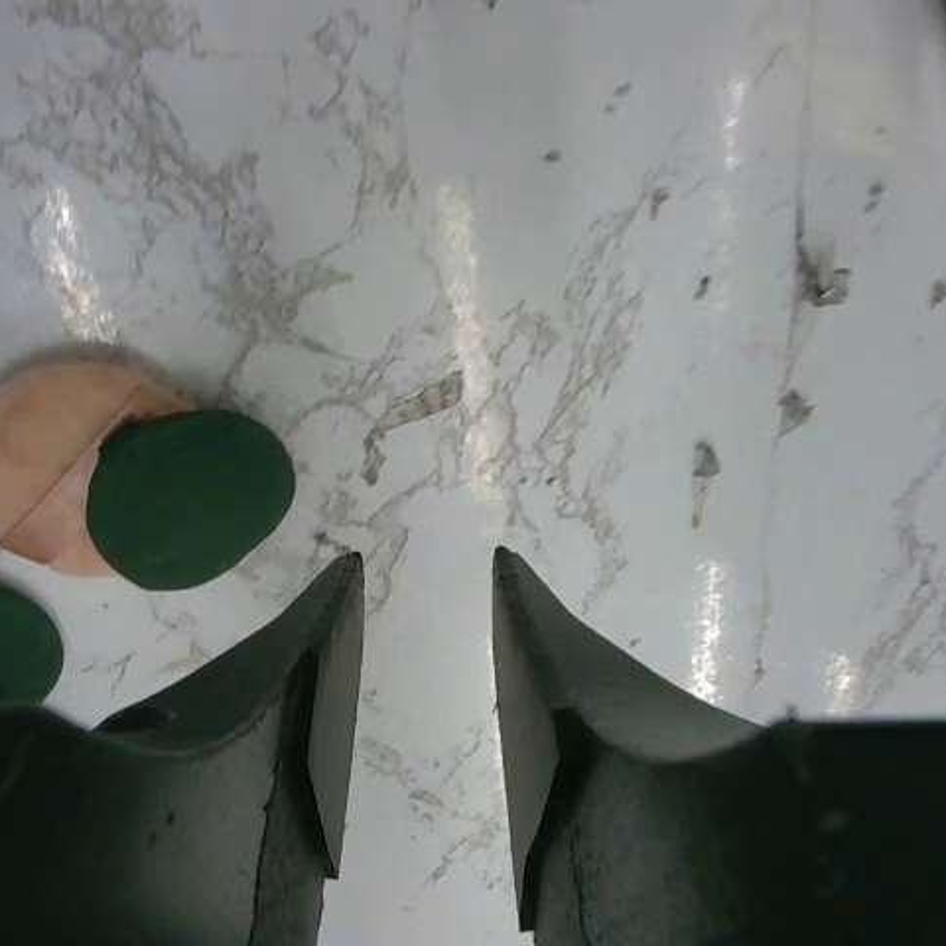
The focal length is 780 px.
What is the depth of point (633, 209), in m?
0.20
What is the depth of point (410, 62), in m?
0.17
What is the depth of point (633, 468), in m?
0.24
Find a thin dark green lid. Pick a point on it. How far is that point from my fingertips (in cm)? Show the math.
Where the fingertips would meet: pixel (426, 573), depth: about 14.9 cm
Thin dark green lid: pixel (194, 487), depth: about 19.0 cm
Forward = object depth - fingertip depth = 19.0 - 14.9 = 4.1 cm
Right of the fingertips: about -5.7 cm
Down from the fingertips: about -1.6 cm
Straight-line distance = sqrt(forward^2 + right^2 + down^2) = sqrt(4.1^2 + (-5.7)^2 + (-1.6)^2) = 7.2 cm
